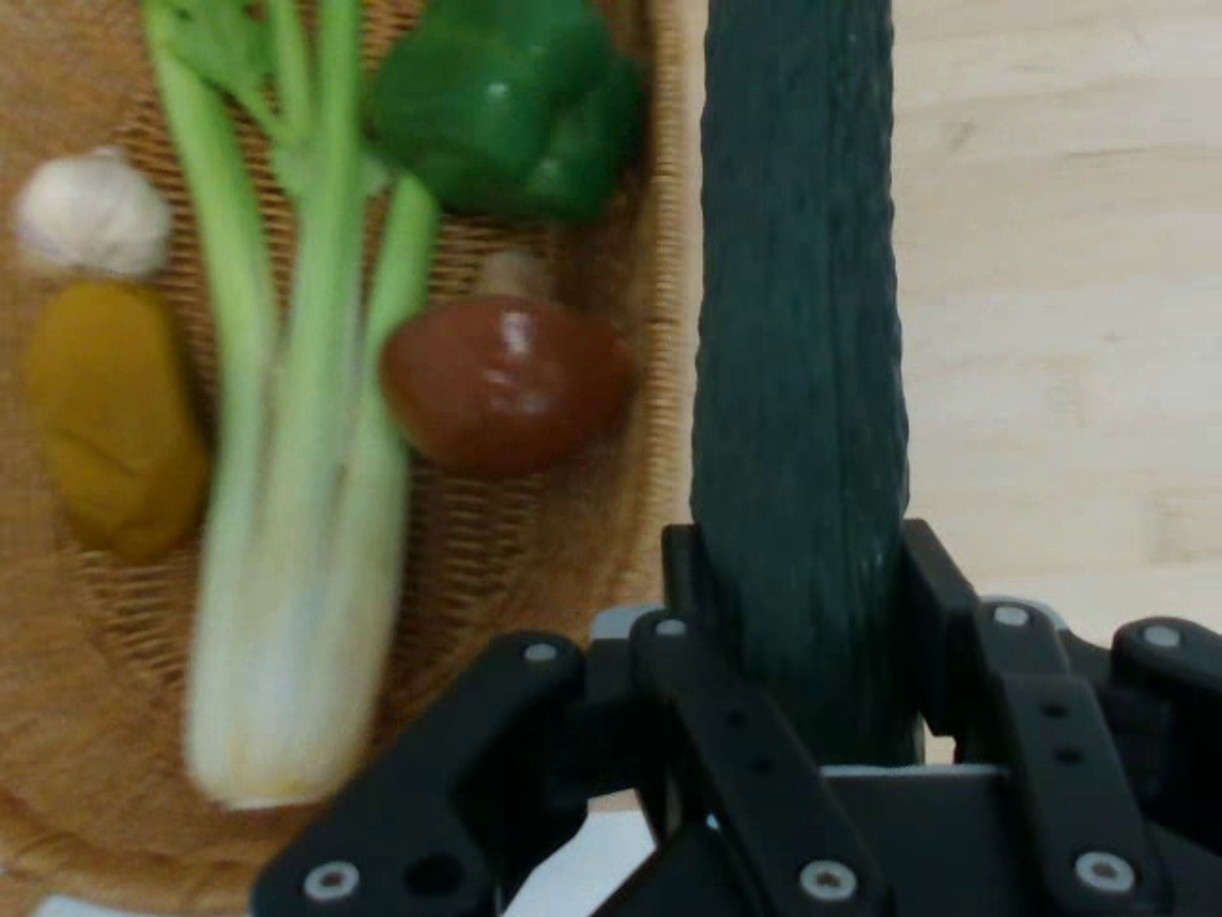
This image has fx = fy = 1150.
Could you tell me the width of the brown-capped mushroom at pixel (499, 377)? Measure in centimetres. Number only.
7.5

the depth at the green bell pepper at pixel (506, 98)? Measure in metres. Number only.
0.330

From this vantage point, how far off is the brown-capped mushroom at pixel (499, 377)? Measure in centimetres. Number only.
33.5

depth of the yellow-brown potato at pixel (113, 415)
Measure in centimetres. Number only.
35.6

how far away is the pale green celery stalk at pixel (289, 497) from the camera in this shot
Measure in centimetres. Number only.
36.2

